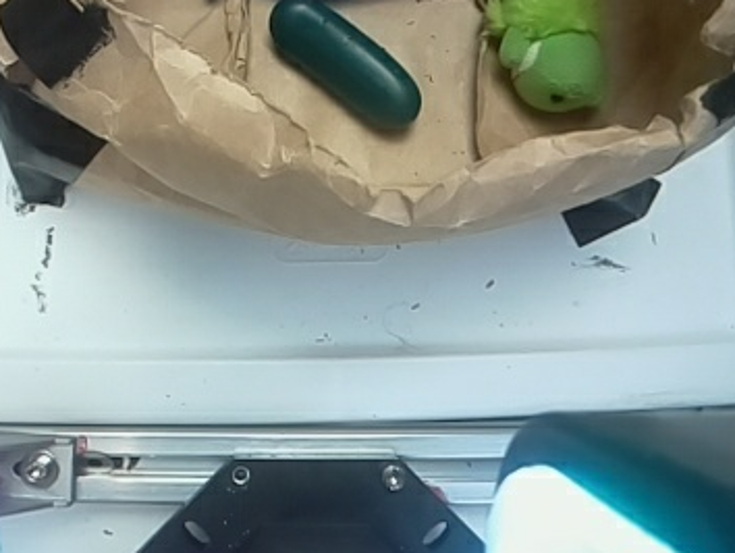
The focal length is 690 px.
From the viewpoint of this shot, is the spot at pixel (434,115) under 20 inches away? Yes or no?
yes

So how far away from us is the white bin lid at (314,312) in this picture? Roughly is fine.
11 inches

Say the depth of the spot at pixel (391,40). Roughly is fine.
12 inches

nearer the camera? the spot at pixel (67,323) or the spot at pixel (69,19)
the spot at pixel (69,19)

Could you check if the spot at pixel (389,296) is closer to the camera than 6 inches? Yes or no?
no

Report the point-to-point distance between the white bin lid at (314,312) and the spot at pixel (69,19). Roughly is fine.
6 inches

